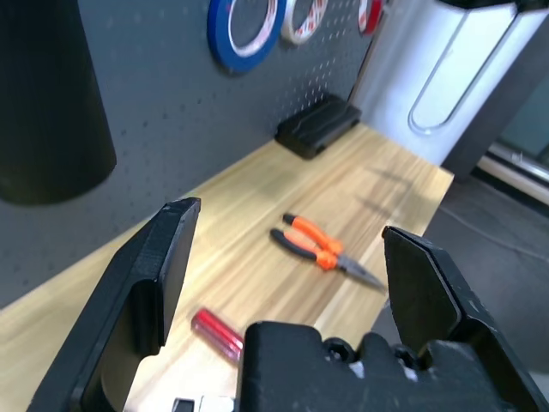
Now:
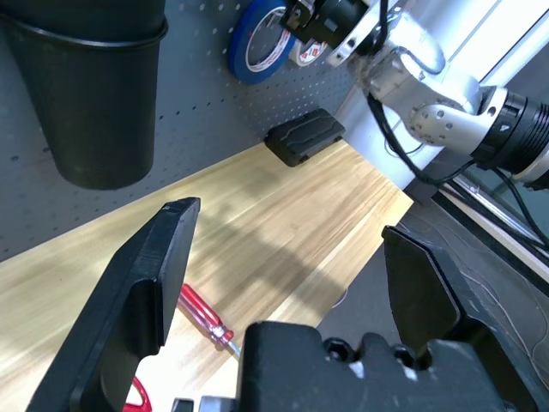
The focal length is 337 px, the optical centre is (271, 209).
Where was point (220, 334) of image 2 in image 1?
hidden
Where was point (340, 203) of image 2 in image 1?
[370, 191]
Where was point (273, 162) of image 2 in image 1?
[287, 158]
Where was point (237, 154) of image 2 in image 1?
[246, 156]
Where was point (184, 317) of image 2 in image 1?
[207, 348]
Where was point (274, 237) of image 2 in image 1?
[300, 240]
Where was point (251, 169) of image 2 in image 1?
[265, 170]
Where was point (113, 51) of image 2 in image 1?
out of view
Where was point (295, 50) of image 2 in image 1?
[287, 24]
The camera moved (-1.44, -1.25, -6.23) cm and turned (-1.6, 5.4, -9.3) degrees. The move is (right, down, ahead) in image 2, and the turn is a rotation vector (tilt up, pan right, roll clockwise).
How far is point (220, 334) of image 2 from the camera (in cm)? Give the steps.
Match in image 1: hidden, so can't triangulate
Depth by eye ≈ 38.7 cm
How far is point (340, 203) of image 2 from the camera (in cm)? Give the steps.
Match in image 1: (370, 191)
Lens distortion: small
Without the rotation = (370, 191) rotated by (1.6, -5.4, 9.3) degrees = (339, 195)
Parallax in y = 195 - 203 = -8 px, too small to triangulate
Depth by eye ≈ 63.0 cm
